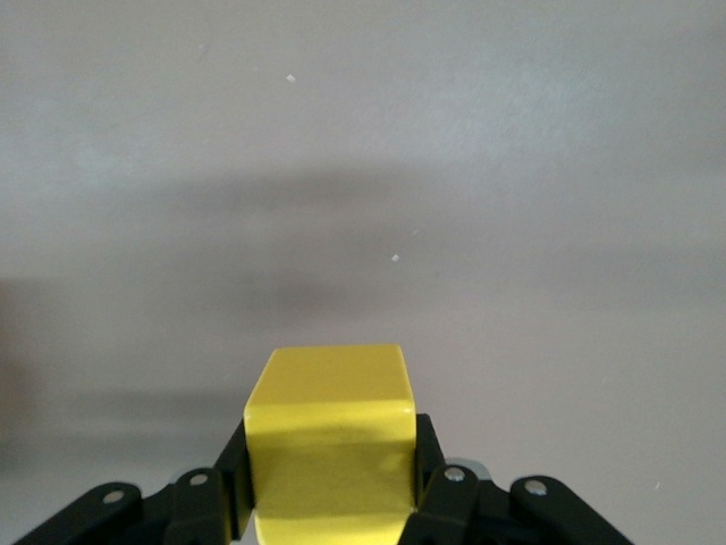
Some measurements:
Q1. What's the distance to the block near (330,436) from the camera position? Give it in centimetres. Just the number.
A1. 12.6

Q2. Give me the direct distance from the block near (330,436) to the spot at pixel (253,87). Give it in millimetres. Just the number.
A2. 318

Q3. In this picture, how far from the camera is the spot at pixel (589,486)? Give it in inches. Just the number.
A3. 16.8

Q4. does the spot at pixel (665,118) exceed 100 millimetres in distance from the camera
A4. Yes.

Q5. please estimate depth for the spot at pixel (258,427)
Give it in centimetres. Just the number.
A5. 12.7

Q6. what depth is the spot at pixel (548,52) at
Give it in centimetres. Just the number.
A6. 33.3

